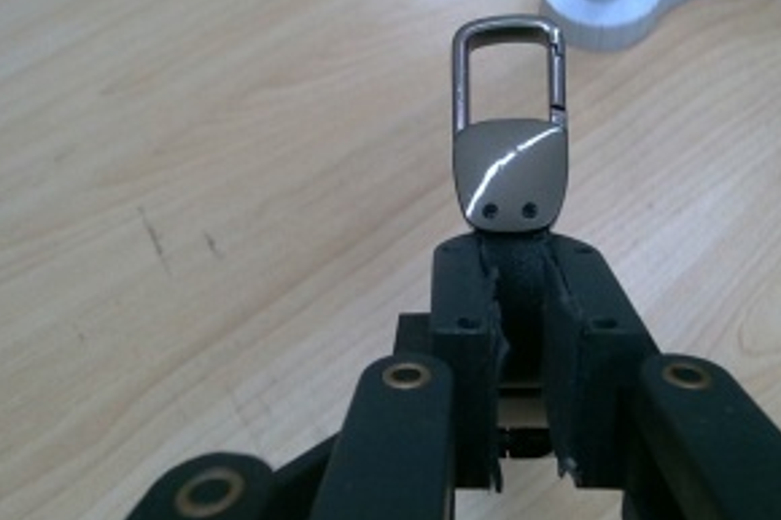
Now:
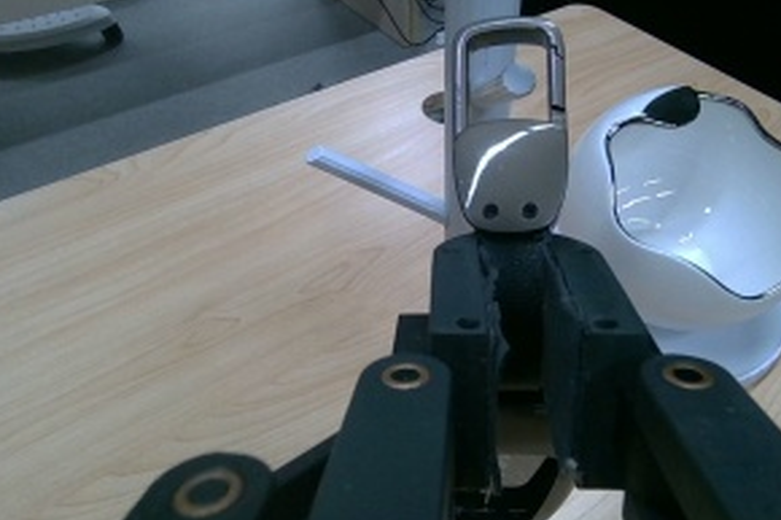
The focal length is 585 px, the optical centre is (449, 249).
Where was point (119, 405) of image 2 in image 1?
[262, 36]
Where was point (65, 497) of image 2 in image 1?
[233, 105]
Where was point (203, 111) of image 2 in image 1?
out of view
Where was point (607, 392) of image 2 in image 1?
on the gripper
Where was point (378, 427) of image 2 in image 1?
on the gripper
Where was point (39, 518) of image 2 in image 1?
[215, 120]
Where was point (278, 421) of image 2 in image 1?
[416, 38]
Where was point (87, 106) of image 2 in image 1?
out of view
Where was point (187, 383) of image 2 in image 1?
[321, 15]
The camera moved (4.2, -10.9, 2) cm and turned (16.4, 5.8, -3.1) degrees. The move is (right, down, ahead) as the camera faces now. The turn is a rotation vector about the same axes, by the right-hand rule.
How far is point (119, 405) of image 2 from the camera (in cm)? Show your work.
Same point in image 1: (262, 36)
Lens distortion: small
With the camera's turn undone = (262, 36) rotated by (-16.4, -5.8, 3.1) degrees = (215, 197)
Shift in y = 197 - 405 = -208 px
Pixels from centre = 197 - 249 = -52 px
Depth = (focal length * move down - pixels from centre * move ahead) / shift = (585 * (-10.9) - (-52) * 2) / (-208) = (-6376.5 - (-104)) / (-208) = -6272.5 / (-208) = 30.2 cm
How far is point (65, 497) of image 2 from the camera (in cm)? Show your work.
Same point in image 1: (233, 105)
Lens distortion: small
With the camera's turn undone = (233, 105) rotated by (-16.4, -5.8, 3.1) degrees = (175, 260)
Shift in y = 260 - 497 = -237 px
Pixels from centre = 260 - 249 = 11 px
Depth = (focal length * move down - pixels from centre * move ahead) / shift = (585 * (-10.9) - 11 * 2) / (-237) = (-6376.5 - 22) / (-237) = -6398.5 / (-237) = 27.0 cm
